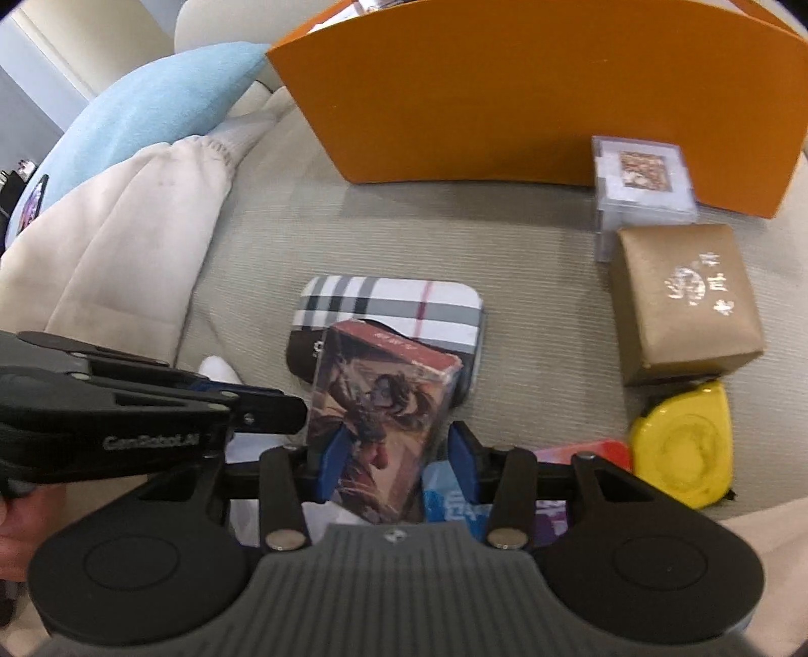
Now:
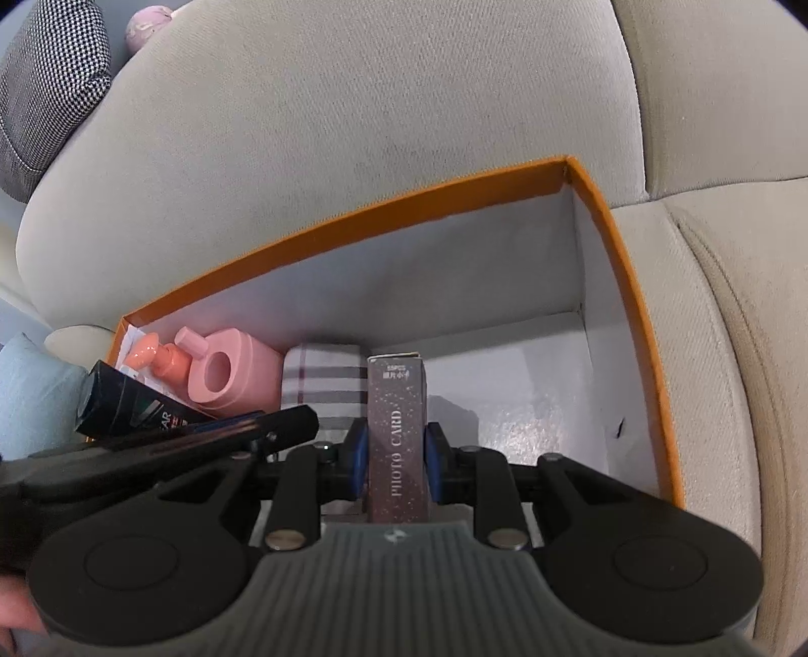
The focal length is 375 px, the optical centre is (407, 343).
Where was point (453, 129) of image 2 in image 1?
out of view
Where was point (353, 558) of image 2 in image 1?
on the gripper
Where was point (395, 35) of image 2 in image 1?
out of view
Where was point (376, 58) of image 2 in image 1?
out of view
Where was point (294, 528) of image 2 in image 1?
on the gripper
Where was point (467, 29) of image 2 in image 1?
out of view
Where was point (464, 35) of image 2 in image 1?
out of view
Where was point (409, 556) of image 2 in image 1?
on the gripper
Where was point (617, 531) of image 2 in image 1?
on the gripper
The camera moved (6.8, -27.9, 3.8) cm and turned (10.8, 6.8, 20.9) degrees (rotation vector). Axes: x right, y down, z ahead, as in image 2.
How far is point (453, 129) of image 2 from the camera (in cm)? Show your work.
In image 1: out of view, so can't triangulate
Estimated depth ≈ 24.5 cm
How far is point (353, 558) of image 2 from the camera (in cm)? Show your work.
In image 1: it moves with the camera, so can't triangulate
Estimated depth ≈ 5.2 cm
